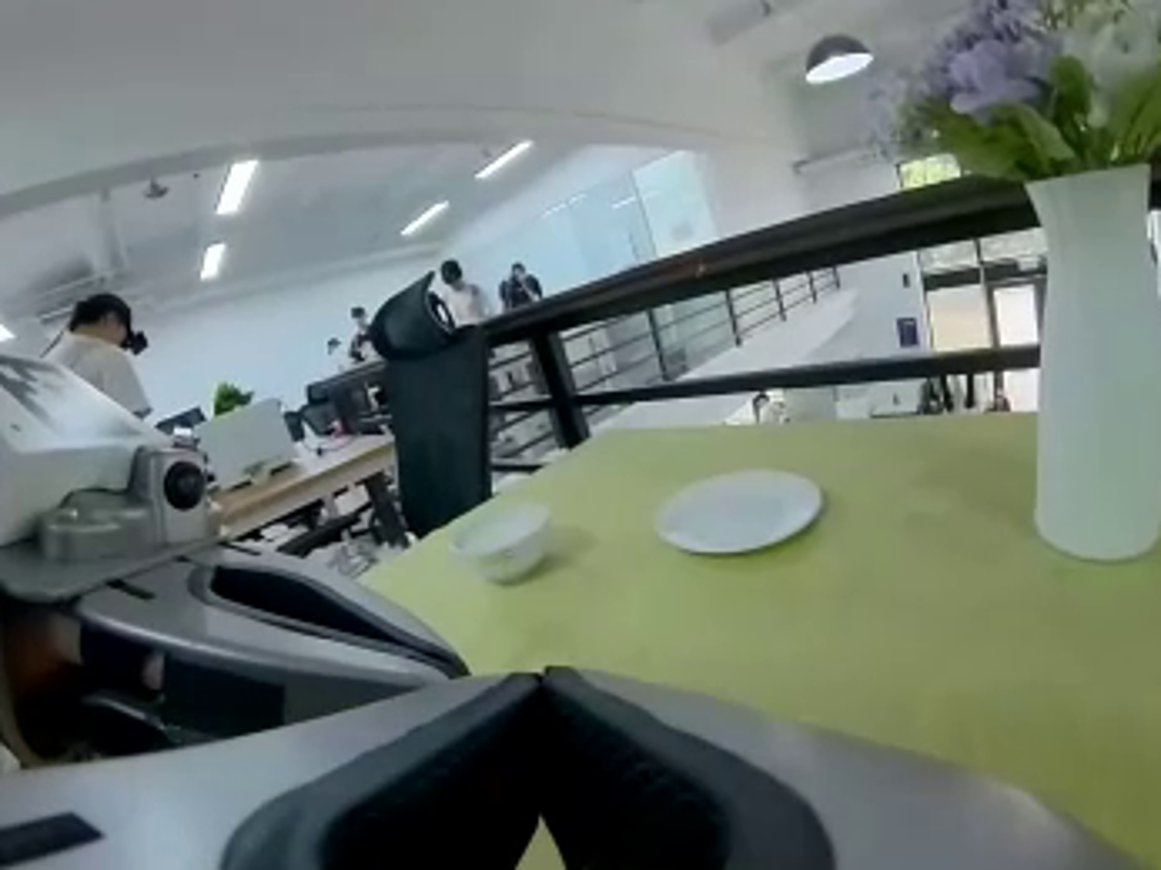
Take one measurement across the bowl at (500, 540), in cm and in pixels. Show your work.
True size ≈ 8.9 cm
Opposite edges: (478, 572), (544, 505)
Size in the image = √((544 - 478)² + (572 - 505)²) = 94 px
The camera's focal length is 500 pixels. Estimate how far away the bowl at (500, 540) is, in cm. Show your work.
Distance from the camera = focal length × true size / size in the image = 500 × 8.9 / 94 = 47.3 cm
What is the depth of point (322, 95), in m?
2.106
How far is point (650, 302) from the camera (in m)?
0.880
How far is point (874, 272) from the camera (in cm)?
485.7
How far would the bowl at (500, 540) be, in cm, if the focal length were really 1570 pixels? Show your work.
Distance from the camera = focal length × true size / size in the image = 1570 × 8.9 / 94 = 148.6 cm
